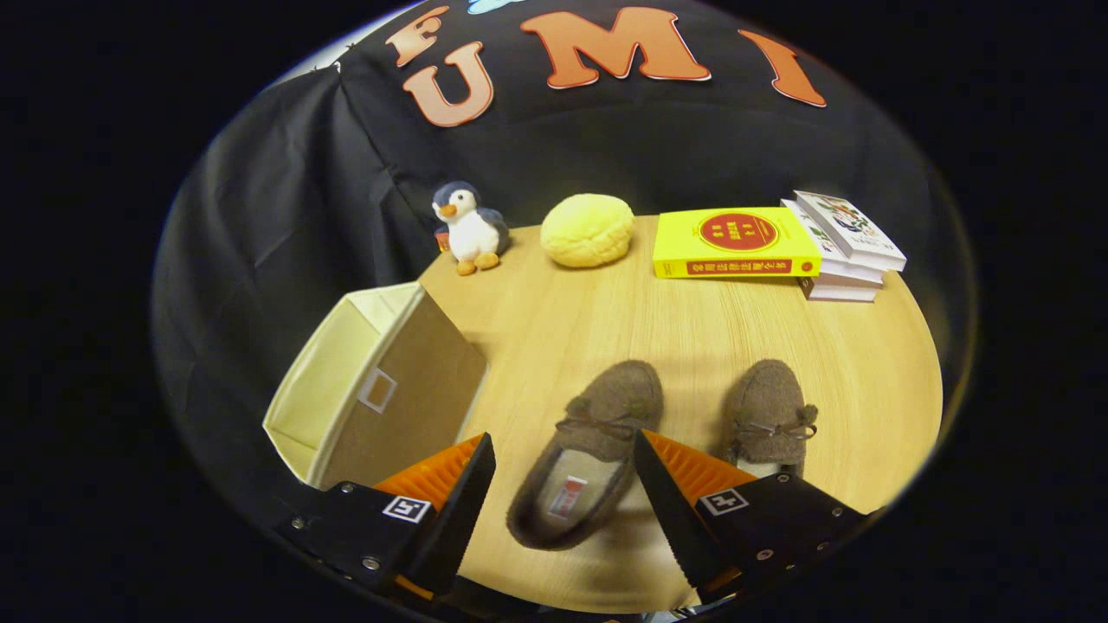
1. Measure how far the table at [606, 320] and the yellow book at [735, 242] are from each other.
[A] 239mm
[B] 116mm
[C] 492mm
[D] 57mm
[A] 239mm
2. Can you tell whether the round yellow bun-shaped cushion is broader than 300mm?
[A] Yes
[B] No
[B] No
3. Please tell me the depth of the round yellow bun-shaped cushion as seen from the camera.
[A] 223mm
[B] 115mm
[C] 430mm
[C] 430mm
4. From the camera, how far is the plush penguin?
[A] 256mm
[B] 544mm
[B] 544mm
